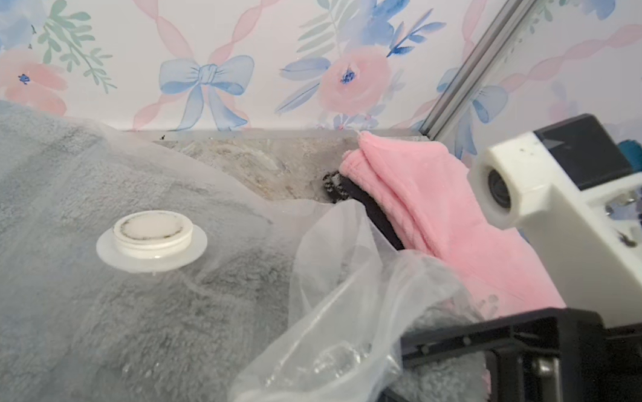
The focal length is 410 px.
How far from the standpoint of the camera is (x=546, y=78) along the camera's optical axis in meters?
0.758

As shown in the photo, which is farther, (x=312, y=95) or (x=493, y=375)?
(x=312, y=95)

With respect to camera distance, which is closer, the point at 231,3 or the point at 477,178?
the point at 477,178

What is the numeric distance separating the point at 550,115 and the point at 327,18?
1.315 ft

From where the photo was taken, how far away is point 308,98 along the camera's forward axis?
69.1 cm

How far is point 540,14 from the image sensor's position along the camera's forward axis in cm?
75.6

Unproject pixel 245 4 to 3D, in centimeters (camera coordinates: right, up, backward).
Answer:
(-10.1, 23.9, -52.0)

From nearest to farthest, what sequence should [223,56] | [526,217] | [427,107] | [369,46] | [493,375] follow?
1. [493,375]
2. [526,217]
3. [223,56]
4. [369,46]
5. [427,107]

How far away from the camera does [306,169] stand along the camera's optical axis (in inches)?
25.17

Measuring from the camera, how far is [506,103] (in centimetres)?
81.1

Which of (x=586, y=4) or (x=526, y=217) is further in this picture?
(x=586, y=4)

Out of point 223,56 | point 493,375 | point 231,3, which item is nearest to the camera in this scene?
point 493,375

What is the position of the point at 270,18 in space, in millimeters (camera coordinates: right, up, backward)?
(-73, 233, -552)

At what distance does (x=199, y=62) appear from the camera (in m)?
0.537

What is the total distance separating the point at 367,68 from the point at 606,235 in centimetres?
57.7

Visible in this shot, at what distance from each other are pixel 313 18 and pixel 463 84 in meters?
0.368

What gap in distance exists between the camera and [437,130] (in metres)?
0.899

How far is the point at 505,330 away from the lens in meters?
0.168

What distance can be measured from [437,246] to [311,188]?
0.598ft

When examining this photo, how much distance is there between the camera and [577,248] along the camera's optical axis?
19.1cm

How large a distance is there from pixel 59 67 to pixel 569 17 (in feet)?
2.452

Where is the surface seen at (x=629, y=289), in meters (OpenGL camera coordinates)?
(0.107, -0.030, -0.177)

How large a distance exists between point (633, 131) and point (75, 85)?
0.765 metres
